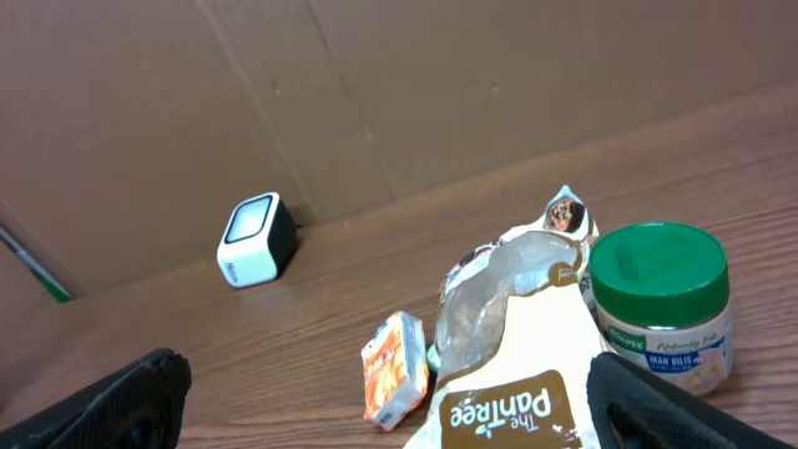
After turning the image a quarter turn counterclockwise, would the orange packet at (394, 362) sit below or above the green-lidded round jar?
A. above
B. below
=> B. below
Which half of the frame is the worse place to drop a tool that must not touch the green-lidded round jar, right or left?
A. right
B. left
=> A. right
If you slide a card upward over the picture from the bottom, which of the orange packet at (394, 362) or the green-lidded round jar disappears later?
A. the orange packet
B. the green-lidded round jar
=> B. the green-lidded round jar
